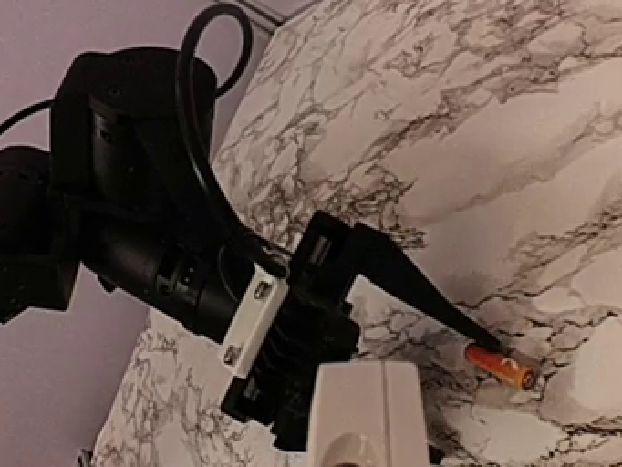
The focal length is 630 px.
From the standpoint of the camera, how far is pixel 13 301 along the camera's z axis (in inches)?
11.66

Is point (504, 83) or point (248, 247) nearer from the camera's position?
point (248, 247)

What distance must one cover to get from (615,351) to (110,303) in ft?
2.499

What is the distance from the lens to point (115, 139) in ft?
0.813

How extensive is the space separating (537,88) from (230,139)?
57.3cm

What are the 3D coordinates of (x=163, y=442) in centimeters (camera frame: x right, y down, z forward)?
(-15.2, 21.2, 60.7)

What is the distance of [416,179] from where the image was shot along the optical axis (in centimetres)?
41.3

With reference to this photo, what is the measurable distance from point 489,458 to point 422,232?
15.7 centimetres

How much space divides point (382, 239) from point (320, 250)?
1.08 inches

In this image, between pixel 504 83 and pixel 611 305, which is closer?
pixel 611 305

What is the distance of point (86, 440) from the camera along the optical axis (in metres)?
0.858

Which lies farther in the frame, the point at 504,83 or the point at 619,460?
the point at 504,83

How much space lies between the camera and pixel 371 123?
507 millimetres

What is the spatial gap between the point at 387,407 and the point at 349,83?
1.747ft

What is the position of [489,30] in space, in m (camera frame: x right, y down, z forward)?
(0.124, -0.142, 0.411)

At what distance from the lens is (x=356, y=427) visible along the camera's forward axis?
0.077 meters

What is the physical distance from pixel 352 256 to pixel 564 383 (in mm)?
107

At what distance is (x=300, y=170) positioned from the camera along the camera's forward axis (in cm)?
59.4

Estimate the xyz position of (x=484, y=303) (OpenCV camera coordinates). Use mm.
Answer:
(88, 36, 311)

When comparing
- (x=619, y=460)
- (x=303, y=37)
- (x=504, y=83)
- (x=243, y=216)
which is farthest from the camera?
(x=303, y=37)

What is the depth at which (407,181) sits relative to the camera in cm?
42.5

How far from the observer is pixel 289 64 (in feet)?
2.549

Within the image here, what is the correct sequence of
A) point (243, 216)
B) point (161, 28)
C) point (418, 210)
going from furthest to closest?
point (161, 28) > point (243, 216) > point (418, 210)
